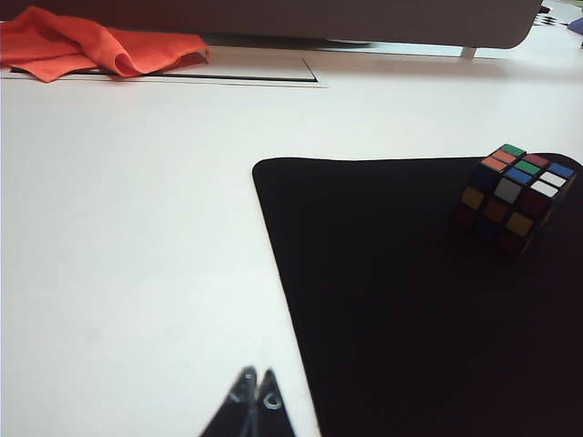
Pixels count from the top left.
Relative to the end effector, the cube @ 515,188 falls on the right.
The cube @ 515,188 has a depth from the camera of 29.6 centimetres.
